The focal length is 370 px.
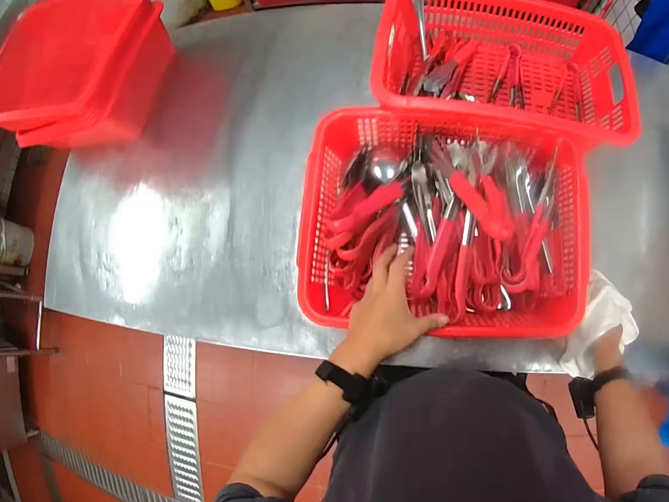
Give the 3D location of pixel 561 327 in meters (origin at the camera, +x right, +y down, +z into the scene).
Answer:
(0.327, 0.110, 0.452)

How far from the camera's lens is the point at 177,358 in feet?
5.31

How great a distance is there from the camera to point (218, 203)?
2.367 ft

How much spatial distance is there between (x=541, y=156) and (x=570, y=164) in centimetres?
5.4

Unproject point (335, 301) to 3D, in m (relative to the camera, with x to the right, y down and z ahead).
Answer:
(0.001, 0.080, 0.587)

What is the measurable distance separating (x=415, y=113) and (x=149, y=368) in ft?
5.59

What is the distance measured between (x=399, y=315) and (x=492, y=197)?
0.20 meters

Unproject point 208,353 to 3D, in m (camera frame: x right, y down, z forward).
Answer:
(-0.596, 0.446, 1.574)

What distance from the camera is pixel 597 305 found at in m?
0.47

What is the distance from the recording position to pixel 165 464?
1.57 m

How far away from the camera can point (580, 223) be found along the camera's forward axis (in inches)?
18.42

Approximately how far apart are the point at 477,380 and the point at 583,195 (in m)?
0.34

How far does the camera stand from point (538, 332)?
460 mm

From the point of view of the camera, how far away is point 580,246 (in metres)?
0.46

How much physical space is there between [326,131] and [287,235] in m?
0.22

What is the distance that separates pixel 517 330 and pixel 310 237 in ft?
1.09

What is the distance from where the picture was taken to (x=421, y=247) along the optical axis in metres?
0.51

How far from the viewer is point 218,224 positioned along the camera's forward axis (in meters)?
0.71
